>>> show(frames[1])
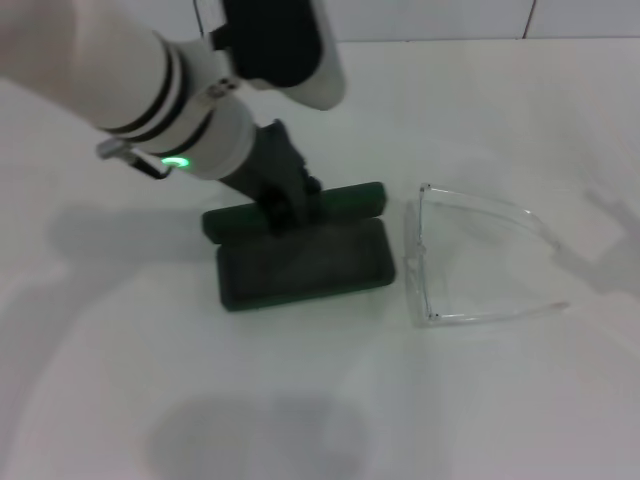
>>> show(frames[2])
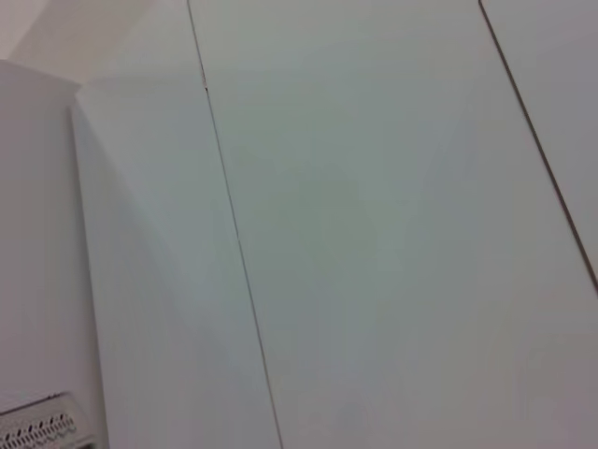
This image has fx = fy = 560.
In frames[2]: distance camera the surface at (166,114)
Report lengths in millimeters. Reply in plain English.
The surface at (166,114) sits about 962 mm away.

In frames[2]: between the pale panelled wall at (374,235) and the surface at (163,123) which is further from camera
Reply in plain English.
The surface at (163,123) is further away.

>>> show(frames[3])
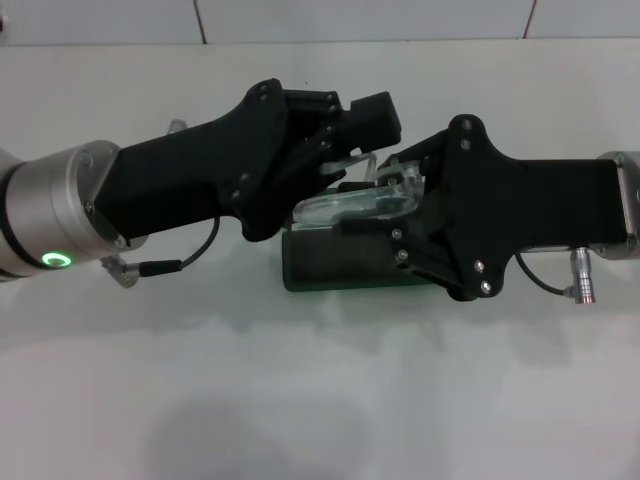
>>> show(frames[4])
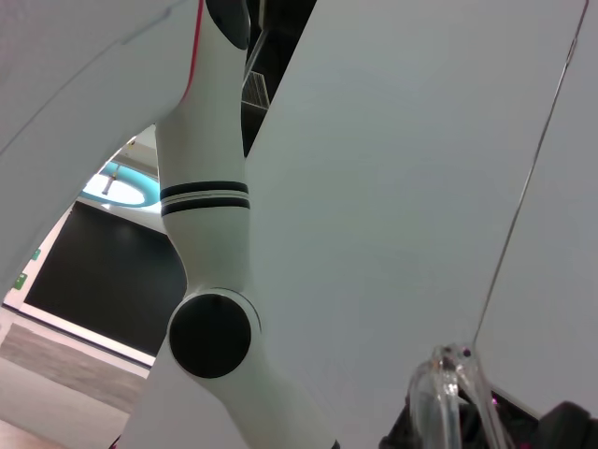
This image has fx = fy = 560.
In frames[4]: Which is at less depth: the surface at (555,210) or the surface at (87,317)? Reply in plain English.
Pretty sure it's the surface at (555,210).

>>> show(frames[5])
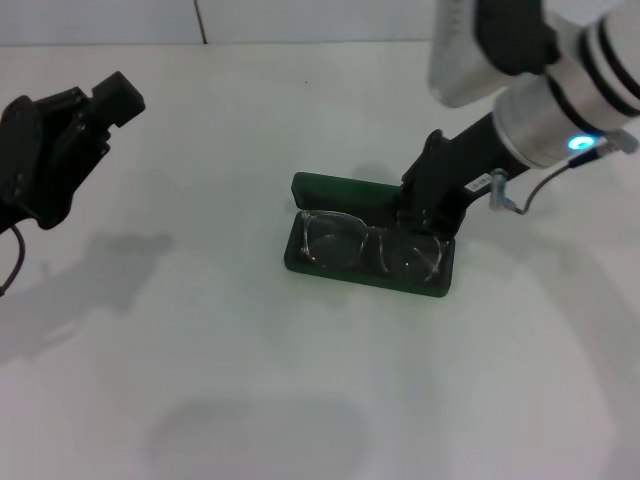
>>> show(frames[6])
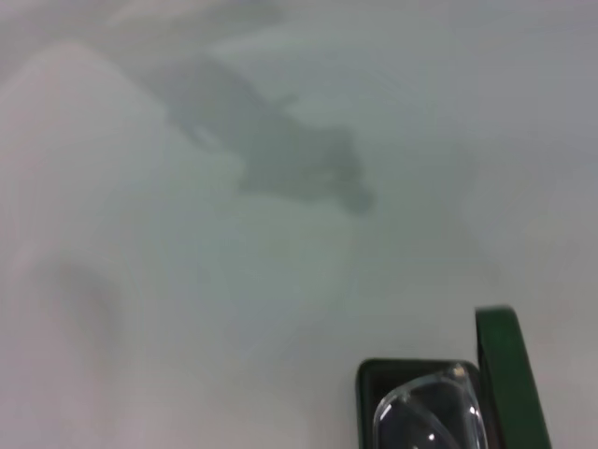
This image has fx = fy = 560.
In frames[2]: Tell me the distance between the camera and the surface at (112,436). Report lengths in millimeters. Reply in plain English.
I'd estimate 970 mm.

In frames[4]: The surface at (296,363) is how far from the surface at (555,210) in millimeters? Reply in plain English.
Close to 412 mm.

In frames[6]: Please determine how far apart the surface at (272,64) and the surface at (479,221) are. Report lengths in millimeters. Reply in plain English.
Somewhere around 204 mm.

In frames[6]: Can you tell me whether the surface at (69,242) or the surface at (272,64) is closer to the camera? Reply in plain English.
The surface at (69,242) is nearer.

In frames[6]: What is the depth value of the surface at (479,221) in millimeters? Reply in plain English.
About 373 mm.

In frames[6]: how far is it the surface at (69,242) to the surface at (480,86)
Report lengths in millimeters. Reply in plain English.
roughly 323 mm

